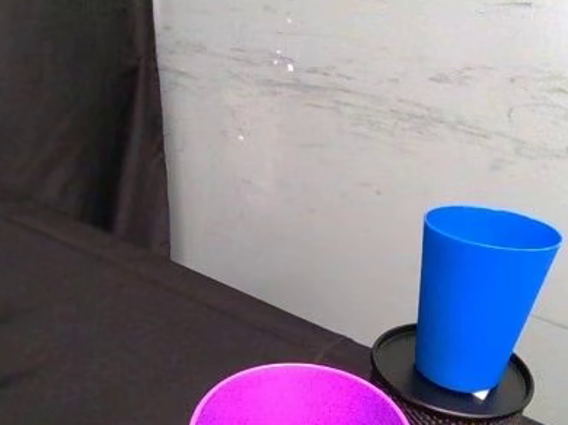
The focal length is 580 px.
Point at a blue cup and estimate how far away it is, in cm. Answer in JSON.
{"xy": [488, 258], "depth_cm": 24.7}
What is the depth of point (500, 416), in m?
0.270
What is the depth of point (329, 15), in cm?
71.8
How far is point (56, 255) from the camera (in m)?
0.631
